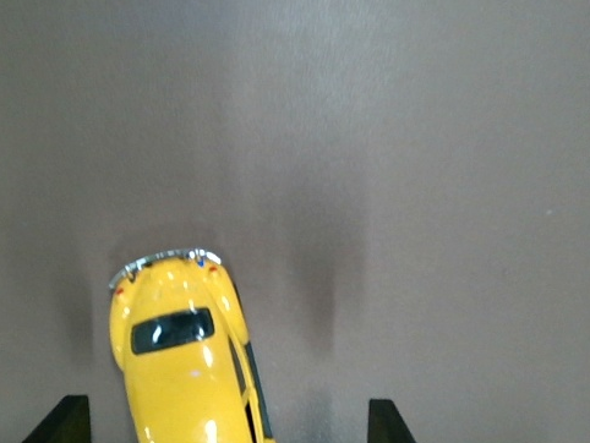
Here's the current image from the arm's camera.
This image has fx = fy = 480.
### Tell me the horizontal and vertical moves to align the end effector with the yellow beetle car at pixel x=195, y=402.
Left: 11 mm, up: 10 mm

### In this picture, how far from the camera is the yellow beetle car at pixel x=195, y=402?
148 mm

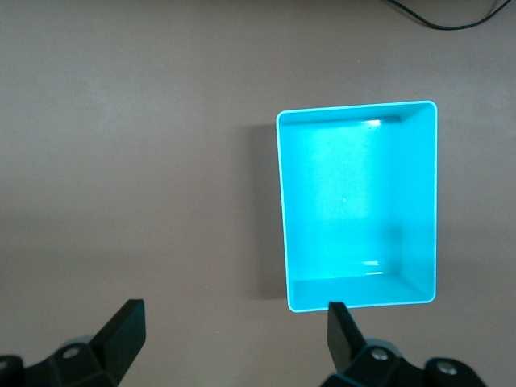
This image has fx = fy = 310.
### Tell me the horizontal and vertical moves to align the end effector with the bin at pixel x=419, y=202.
Right: 275 mm, up: 7 mm

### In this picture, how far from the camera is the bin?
508 mm

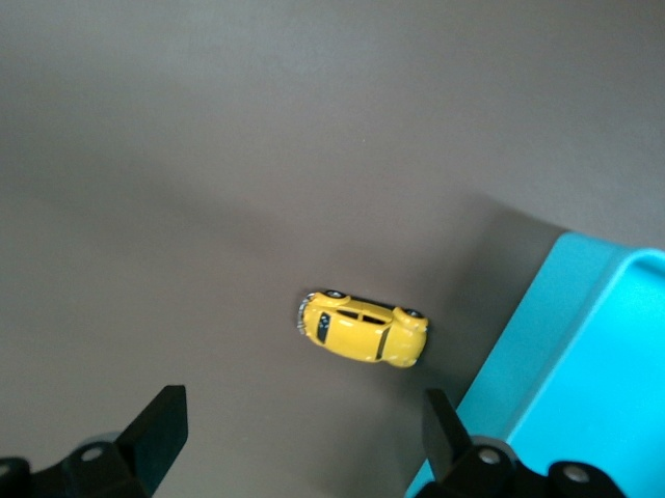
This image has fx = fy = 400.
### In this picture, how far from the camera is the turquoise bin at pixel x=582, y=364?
345 mm

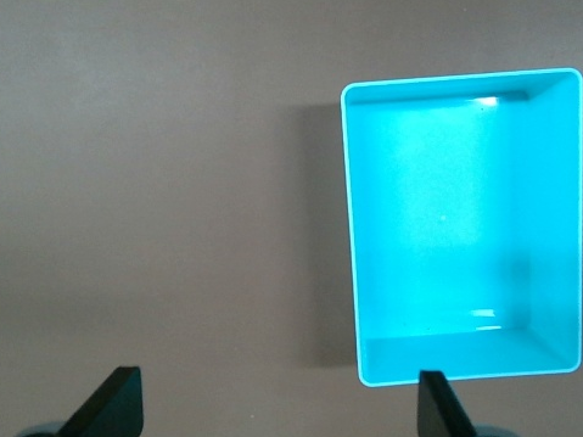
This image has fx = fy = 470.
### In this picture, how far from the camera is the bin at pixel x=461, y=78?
469 mm

